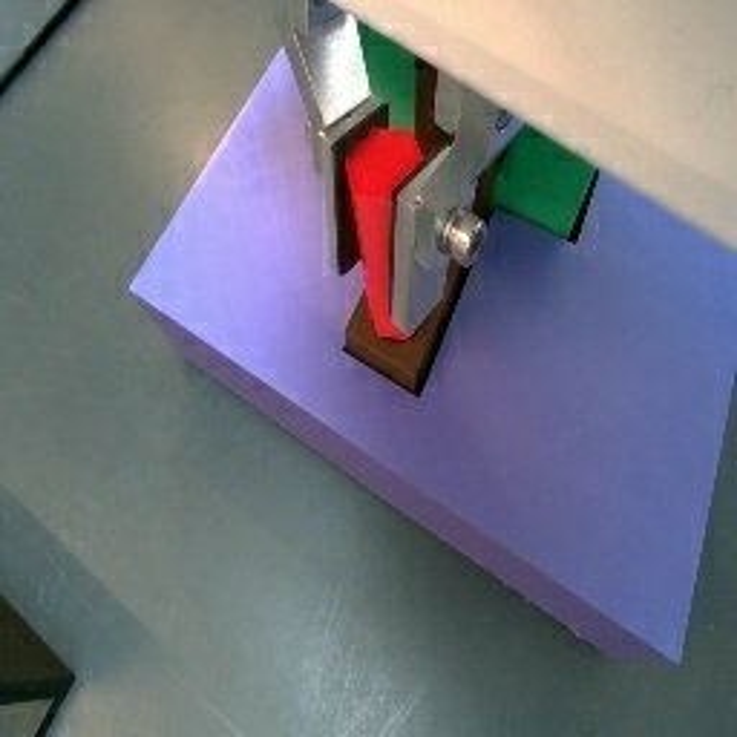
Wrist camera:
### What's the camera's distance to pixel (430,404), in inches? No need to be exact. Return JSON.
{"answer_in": 7}

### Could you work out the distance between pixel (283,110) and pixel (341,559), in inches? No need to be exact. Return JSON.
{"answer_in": 7}

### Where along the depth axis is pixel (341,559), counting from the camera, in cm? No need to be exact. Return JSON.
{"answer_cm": 21}

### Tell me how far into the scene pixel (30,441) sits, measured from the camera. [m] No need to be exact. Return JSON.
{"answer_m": 0.24}

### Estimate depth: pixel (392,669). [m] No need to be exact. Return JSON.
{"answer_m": 0.19}

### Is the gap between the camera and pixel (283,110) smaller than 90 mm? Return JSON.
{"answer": false}

